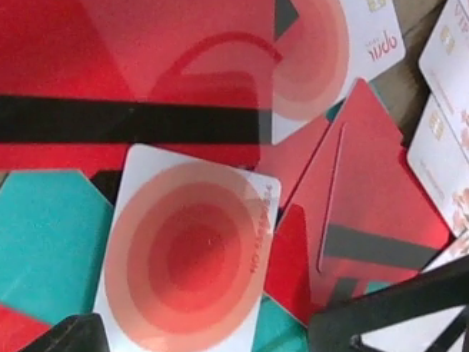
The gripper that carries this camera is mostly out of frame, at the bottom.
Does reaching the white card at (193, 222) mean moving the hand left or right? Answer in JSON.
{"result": "left"}
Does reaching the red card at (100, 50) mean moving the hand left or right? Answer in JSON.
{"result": "left"}
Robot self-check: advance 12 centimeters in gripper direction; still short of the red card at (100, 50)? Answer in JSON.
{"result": false}
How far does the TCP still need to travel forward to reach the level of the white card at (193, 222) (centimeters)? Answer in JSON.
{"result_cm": 6.1}
